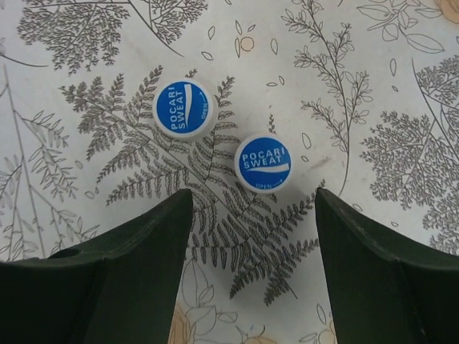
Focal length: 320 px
If you tore the picture into two strips with a vertical tear separating the blue-and-white label at x=182, y=103 from the blue bottle cap at x=262, y=156, which strip would the blue bottle cap at x=262, y=156 be on, the left or right strip?
Answer: right
A person stands opposite the camera, facing it. Is 'reach right from the blue-and-white label at x=182, y=103' the right advice for getting the blue bottle cap at x=262, y=156?
Answer: no
In top-left-origin pixel coordinates, is the y of the blue-and-white label at x=182, y=103 minus the y of the blue bottle cap at x=262, y=156 positive or negative?
Answer: negative
